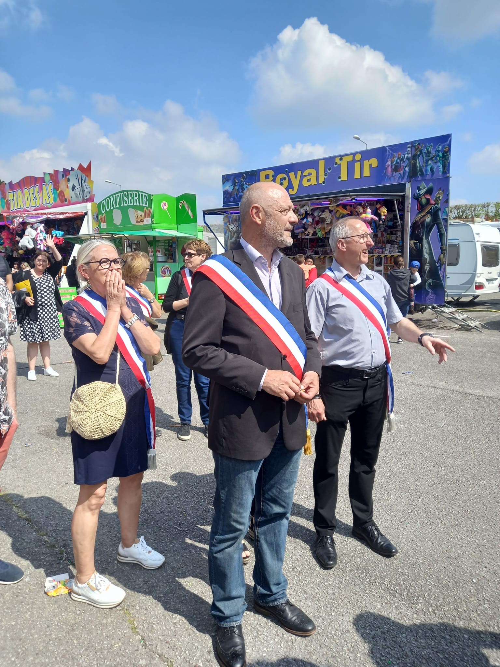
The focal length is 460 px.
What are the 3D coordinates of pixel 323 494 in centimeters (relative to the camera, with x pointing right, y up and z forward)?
(46, -102, 292)

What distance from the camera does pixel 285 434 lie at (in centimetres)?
210

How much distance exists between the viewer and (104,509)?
11.1ft

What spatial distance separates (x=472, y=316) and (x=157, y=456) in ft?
40.4

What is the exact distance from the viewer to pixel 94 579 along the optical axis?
240 centimetres

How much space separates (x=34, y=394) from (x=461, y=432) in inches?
215

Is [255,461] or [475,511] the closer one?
[255,461]

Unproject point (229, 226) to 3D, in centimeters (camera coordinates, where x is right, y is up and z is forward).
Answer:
(-73, 373, 1597)

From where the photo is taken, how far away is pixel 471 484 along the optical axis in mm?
3693

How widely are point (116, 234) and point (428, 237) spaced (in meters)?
11.2

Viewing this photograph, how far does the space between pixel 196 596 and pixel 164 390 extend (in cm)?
434

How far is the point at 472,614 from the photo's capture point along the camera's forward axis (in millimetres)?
2336

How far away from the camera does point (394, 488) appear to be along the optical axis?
368 centimetres

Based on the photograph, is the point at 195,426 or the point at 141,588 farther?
the point at 195,426

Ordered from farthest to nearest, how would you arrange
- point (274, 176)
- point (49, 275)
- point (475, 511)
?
point (274, 176) > point (49, 275) > point (475, 511)

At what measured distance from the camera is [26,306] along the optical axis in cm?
705

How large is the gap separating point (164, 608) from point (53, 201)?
907 inches

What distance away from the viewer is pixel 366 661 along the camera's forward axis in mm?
2064

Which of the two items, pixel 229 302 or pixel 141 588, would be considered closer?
pixel 229 302

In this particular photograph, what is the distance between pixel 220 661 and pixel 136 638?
17.3 inches

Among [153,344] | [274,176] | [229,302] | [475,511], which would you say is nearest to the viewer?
[229,302]

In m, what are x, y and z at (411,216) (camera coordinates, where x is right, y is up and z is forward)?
(4.10, 2.98, 11.65)

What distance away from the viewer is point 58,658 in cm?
206
